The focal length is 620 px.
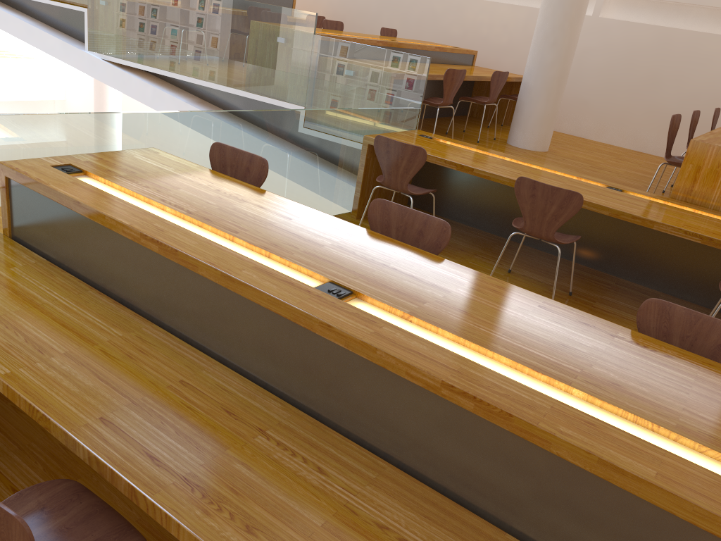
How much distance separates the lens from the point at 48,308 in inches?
84.6

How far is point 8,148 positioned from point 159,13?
390 centimetres

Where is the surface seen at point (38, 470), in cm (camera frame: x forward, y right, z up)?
(227, -117, -73)

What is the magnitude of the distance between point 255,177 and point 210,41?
339 centimetres

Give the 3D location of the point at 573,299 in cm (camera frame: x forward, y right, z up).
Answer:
(377, 129, -18)

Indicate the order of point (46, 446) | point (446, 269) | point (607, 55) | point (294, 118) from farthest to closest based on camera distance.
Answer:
point (607, 55), point (294, 118), point (46, 446), point (446, 269)

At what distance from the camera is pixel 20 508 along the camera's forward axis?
1.63 metres

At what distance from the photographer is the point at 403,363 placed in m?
1.59

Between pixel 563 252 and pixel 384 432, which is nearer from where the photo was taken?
pixel 384 432

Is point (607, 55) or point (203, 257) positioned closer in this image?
point (203, 257)

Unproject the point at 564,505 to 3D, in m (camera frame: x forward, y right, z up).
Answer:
(1.43, 0.47, -0.54)

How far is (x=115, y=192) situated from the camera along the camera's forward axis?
97.7 inches

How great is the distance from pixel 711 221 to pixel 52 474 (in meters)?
3.55

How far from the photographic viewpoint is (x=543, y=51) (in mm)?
5960

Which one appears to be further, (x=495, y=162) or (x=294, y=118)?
(x=495, y=162)

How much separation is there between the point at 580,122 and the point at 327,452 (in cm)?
707

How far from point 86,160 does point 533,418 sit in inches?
87.4

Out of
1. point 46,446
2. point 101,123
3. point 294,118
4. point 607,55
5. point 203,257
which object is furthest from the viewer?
point 607,55

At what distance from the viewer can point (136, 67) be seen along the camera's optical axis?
633 cm

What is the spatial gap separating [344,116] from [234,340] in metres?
2.60

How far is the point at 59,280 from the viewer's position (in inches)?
92.4

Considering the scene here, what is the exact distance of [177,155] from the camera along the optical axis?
3.31 m

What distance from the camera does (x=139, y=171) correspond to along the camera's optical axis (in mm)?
2720
